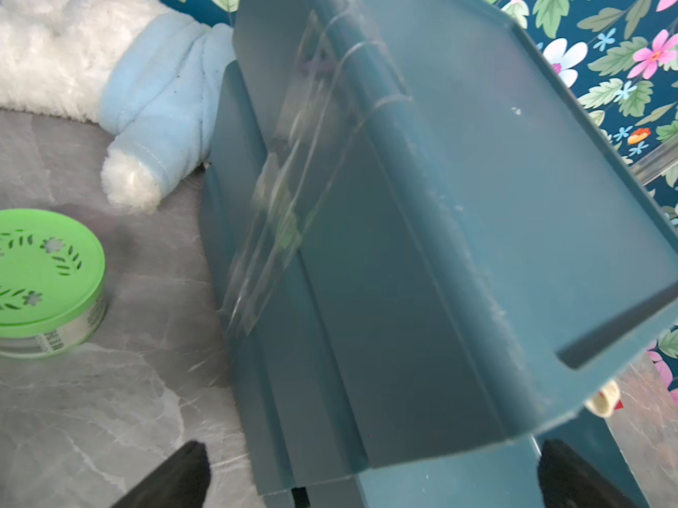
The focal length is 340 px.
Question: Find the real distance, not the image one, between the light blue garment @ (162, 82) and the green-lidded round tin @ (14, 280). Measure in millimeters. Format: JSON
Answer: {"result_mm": 152}

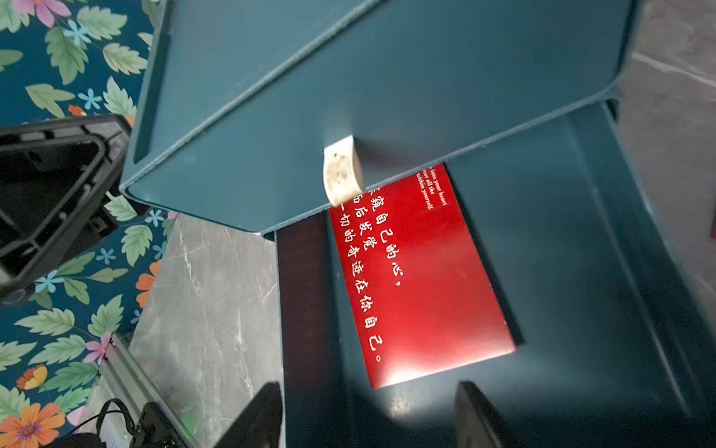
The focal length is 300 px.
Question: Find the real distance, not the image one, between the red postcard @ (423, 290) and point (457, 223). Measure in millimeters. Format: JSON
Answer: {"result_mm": 47}

